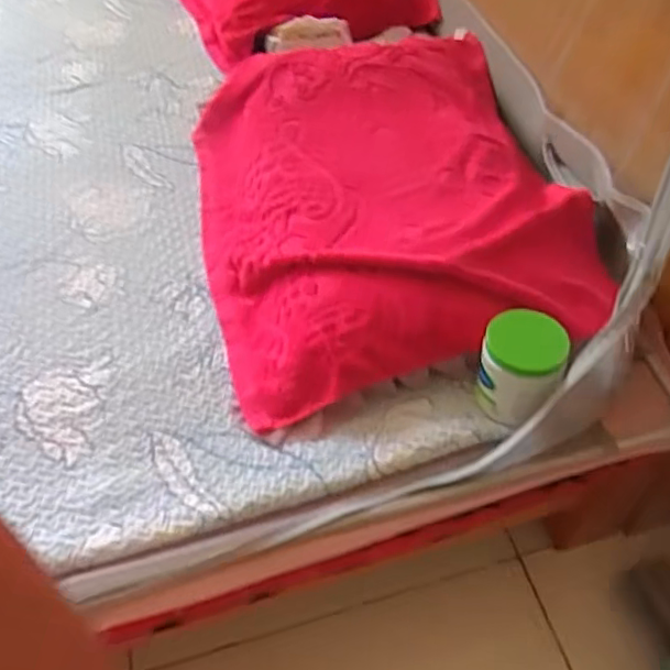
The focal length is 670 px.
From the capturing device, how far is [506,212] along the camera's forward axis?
0.863 metres

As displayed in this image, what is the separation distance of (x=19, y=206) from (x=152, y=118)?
28.2 centimetres

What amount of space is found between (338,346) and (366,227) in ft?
0.620

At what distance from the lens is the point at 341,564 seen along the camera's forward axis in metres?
0.744

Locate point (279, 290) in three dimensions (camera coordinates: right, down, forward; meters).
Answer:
(-0.071, -0.058, 0.869)

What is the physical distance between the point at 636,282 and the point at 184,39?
1.097 metres

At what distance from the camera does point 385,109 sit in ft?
3.322

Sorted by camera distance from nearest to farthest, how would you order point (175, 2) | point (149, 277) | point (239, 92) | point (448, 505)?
1. point (448, 505)
2. point (149, 277)
3. point (239, 92)
4. point (175, 2)

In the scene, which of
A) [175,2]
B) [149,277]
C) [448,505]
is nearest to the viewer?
[448,505]

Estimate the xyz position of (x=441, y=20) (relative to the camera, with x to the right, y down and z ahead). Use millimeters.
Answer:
(196, -579, 1205)

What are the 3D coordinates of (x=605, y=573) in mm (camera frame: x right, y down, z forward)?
(399, 351, 990)

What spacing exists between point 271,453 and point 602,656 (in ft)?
1.903

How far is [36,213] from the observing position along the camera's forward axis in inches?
40.79

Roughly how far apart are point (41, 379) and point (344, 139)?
1.788ft

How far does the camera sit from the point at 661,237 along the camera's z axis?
611mm

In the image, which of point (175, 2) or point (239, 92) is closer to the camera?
point (239, 92)

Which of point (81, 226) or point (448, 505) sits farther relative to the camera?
point (81, 226)

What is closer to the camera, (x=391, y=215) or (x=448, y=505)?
(x=448, y=505)

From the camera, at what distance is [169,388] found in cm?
83.4

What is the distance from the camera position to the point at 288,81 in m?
1.080

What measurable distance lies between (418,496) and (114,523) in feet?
1.075

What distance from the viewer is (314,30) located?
1225 mm

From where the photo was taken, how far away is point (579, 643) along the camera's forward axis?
969 mm
